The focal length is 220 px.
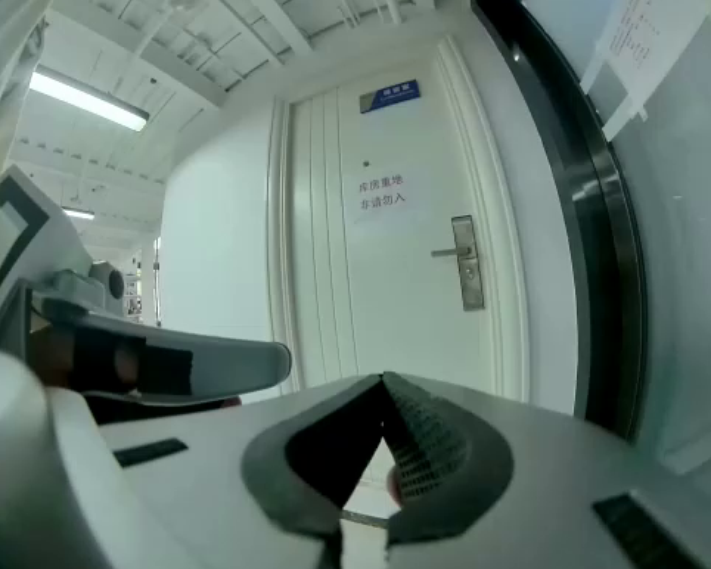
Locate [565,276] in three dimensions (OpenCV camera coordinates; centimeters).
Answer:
(70.1, -1.6, 55.8)

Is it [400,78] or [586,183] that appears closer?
[586,183]

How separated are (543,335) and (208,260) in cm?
175.1

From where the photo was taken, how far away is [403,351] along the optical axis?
0.831m

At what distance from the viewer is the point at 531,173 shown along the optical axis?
59.7 centimetres

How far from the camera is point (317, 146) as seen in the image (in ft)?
3.360

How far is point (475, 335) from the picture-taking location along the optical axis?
713mm

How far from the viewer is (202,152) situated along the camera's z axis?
147.6 centimetres

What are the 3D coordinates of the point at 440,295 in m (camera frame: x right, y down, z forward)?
(0.306, 0.043, 0.771)

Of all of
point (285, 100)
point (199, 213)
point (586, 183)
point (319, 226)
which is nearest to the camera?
point (586, 183)

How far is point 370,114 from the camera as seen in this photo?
2.946 feet

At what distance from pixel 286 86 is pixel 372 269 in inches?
52.66

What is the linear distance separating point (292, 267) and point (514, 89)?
130.1 cm

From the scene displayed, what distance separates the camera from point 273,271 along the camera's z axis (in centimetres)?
105.6

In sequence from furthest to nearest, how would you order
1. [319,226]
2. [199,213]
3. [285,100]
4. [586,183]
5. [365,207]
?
1. [199,213]
2. [285,100]
3. [319,226]
4. [365,207]
5. [586,183]

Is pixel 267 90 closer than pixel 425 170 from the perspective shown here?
No

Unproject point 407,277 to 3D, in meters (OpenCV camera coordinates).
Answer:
(0.198, -0.024, 0.826)

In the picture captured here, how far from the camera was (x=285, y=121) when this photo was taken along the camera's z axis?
1.088 meters

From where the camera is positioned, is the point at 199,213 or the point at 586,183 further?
the point at 199,213

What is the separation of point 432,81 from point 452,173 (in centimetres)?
52.1

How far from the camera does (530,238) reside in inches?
24.02

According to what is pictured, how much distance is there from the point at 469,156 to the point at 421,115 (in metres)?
0.318

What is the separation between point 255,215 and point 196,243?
629 mm
